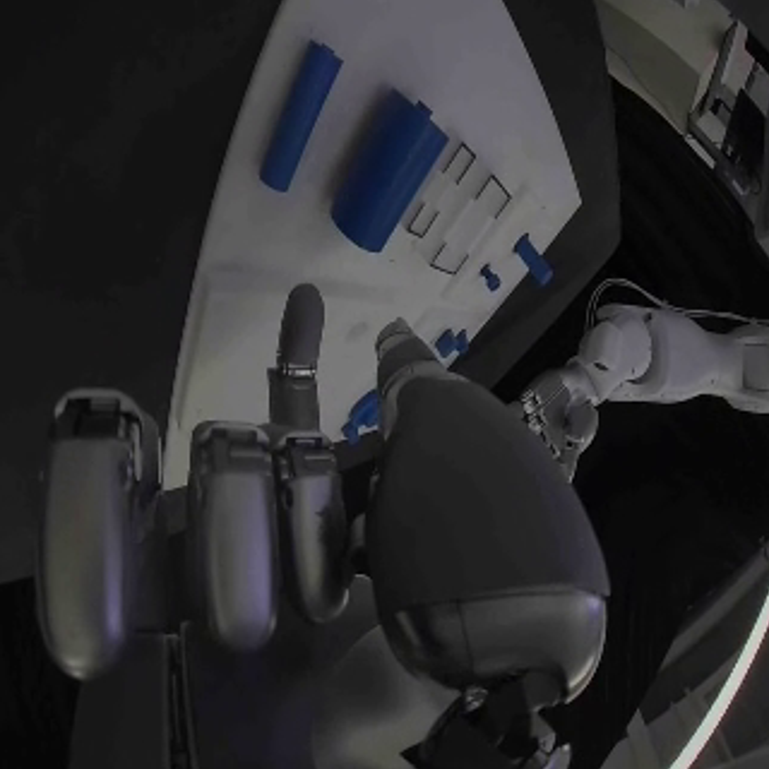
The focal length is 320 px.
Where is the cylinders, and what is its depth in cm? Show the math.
Location: (390, 171)
Endpoints: (348, 237), (424, 106)
Span in pixels = √((424 − 348)² + (237 − 106)²) = 151 px
Actual span ≈ 6.1 cm
Distance = focal length × actual span ÷ span in pixels = 320 × 6.1 ÷ 151 = 12.9 cm
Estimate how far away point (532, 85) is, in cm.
15.9
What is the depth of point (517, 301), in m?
0.43
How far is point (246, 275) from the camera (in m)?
0.17
